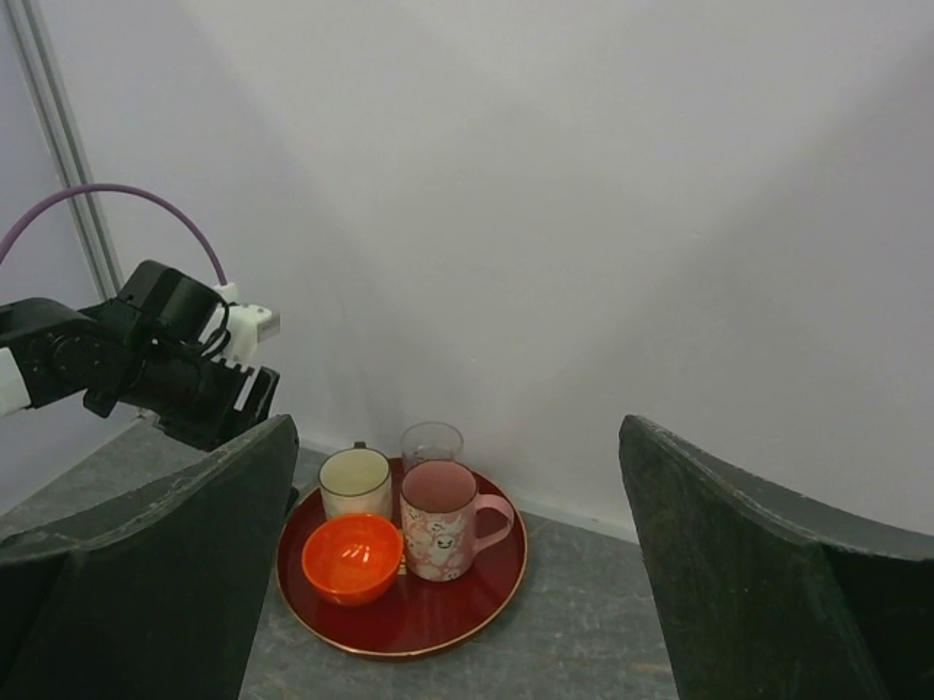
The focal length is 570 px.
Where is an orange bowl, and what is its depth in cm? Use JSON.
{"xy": [352, 557], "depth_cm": 65.7}
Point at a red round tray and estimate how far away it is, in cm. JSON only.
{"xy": [423, 619], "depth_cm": 62.3}
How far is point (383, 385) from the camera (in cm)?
81.2
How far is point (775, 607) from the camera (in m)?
0.08
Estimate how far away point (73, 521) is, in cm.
8.4
